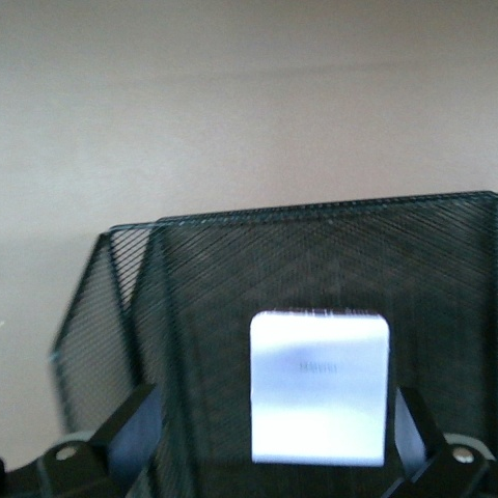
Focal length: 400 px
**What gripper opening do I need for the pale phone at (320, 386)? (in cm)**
7.7 cm

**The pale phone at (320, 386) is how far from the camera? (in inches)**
8.7 in

